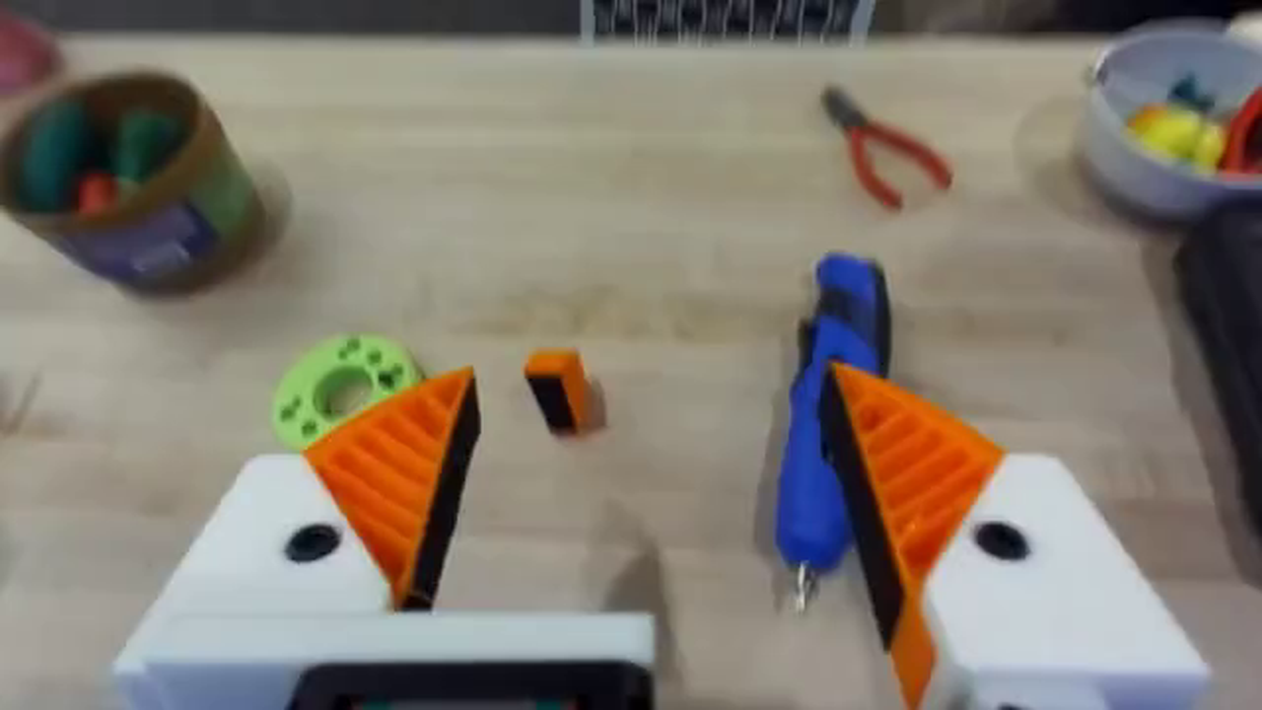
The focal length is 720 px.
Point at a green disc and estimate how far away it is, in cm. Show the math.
Pixel: (357, 367)
Edge pixels: (273, 419), (399, 345)
Apparent size = sqrt((399 - 273)^2 + (419 - 345)^2) = 146 px
Physical size ≈ 8.6 cm
Depth = focal length * physical size / apparent size = 720 * 8.6 / 146 = 42.4 cm
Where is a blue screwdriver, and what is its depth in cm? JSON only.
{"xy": [842, 334], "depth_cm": 42.4}
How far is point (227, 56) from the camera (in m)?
0.661
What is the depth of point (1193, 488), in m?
0.402
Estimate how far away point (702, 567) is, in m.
0.397
